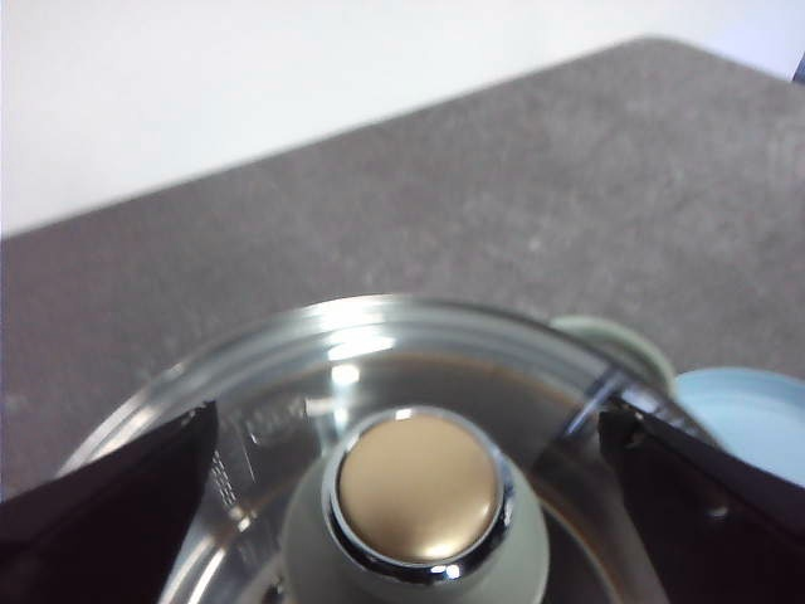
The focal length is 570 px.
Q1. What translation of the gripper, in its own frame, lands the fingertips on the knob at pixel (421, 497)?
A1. right 1 mm, down 21 mm and forward 7 mm

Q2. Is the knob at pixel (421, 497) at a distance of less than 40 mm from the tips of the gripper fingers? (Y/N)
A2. Y

